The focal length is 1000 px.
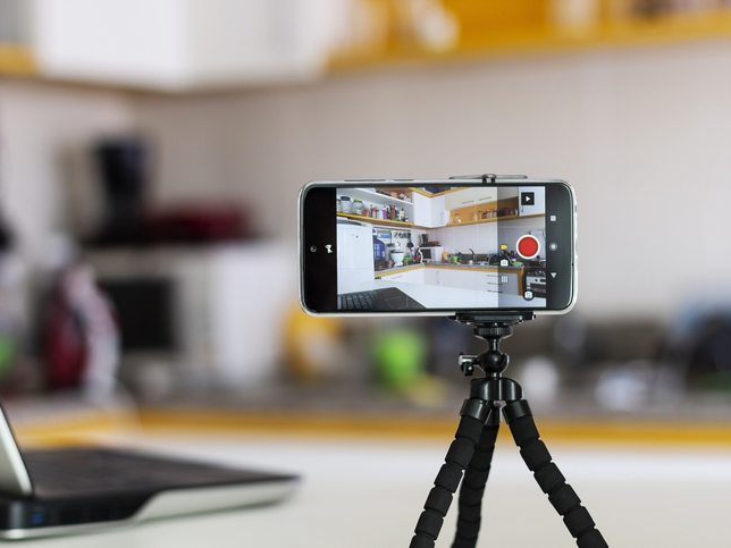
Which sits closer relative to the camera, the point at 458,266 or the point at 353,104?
the point at 458,266

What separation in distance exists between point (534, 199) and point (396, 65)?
210cm

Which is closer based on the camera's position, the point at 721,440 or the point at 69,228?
the point at 721,440

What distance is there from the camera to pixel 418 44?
2.67 metres

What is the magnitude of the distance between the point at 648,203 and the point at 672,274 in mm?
203

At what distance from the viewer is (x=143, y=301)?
9.21ft

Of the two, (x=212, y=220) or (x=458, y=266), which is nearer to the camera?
(x=458, y=266)

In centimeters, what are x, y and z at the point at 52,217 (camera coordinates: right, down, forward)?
(-98, -18, 312)

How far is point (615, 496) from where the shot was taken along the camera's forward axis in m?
1.03

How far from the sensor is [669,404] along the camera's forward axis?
2.17 metres

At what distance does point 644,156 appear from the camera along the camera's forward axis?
9.02ft

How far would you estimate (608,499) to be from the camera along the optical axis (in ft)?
3.32

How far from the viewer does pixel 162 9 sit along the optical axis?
294 centimetres

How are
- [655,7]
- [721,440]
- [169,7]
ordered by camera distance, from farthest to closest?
[169,7], [655,7], [721,440]

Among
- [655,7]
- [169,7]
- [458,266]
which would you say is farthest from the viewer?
[169,7]

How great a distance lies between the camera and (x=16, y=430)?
2.32m

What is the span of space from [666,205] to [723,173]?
6.6 inches

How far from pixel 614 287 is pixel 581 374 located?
0.30 metres

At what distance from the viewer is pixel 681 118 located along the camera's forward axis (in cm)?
271

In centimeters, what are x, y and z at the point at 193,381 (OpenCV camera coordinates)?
(-47, 30, 275)

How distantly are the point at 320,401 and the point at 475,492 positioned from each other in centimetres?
168

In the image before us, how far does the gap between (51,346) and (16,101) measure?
80cm

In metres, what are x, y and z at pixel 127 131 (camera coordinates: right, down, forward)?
(-0.81, -0.49, 3.42)
